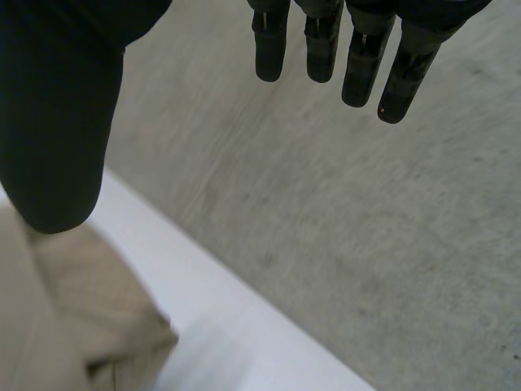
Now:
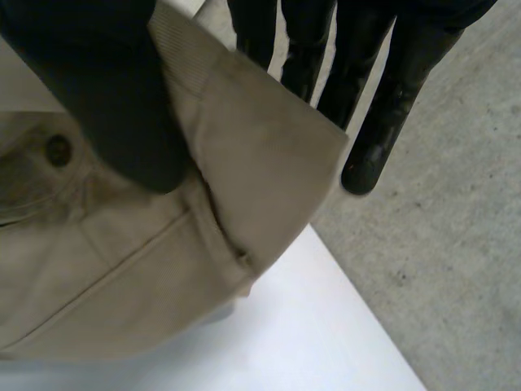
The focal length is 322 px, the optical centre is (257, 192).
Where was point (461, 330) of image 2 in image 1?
[316, 283]
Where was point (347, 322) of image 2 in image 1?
[234, 309]
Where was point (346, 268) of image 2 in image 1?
[228, 265]
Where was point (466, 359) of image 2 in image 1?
[324, 302]
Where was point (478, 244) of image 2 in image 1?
[310, 219]
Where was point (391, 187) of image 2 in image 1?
[243, 192]
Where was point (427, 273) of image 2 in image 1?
[284, 250]
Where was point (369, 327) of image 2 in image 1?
[255, 306]
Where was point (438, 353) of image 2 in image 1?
[306, 305]
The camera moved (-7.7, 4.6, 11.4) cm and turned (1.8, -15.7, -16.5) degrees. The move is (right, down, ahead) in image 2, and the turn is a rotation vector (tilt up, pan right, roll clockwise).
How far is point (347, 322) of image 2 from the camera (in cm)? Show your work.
In image 1: (234, 309)
Lens distortion: small
Corrected for the turn = (234, 309) rotated by (-1.8, 15.7, 16.5) degrees = (287, 322)
Disparity in x = 287 - 347 = -60 px
Pixels from centre = 287 - 257 = 30 px
Depth = (focal length * move right - pixels from centre * move ahead) / disparity = (322 * (-7.7) - 30 * 11.4) / (-60) = (-2479.4 - 342) / (-60) = -2821.4 / (-60) = 47.0 cm
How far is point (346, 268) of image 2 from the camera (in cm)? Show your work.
In image 1: (228, 265)
Lens distortion: small
Corrected for the turn = (228, 265) rotated by (-1.8, 15.7, 16.5) degrees = (294, 277)
Disparity in x = 294 - 346 = -52 px
Pixels from centre = 294 - 257 = 37 px
Depth = (focal length * move right - pixels from centre * move ahead) / disparity = (322 * (-7.7) - 37 * 11.4) / (-52) = (-2479.4 - 421.8) / (-52) = -2901.2 / (-52) = 55.8 cm
